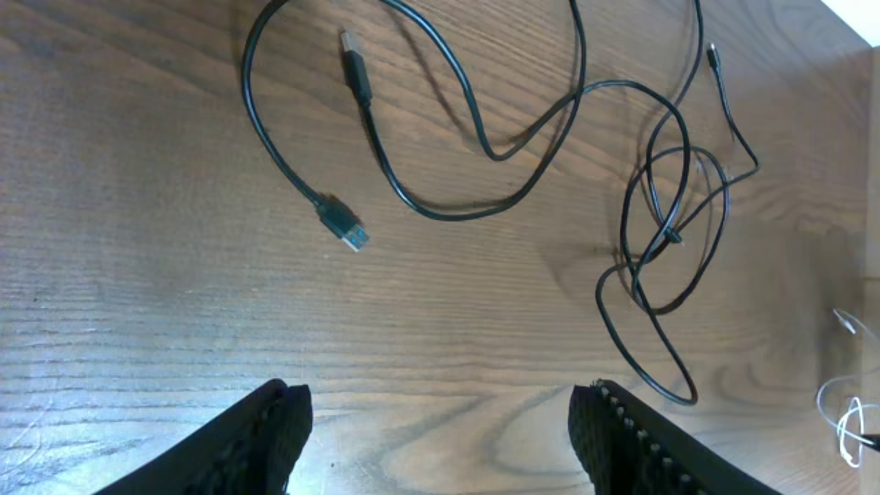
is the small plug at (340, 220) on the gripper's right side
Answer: no
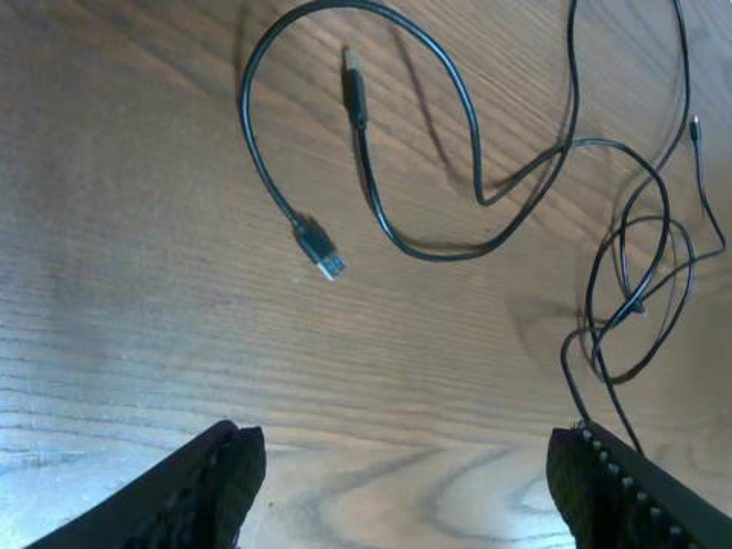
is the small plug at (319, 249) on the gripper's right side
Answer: no
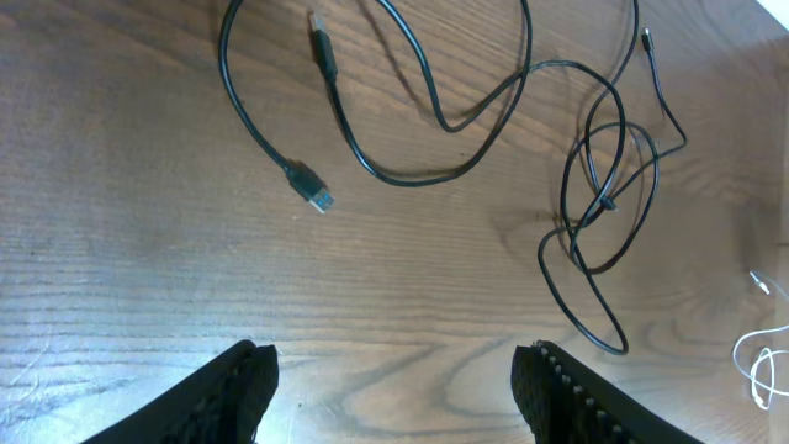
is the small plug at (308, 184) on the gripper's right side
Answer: no
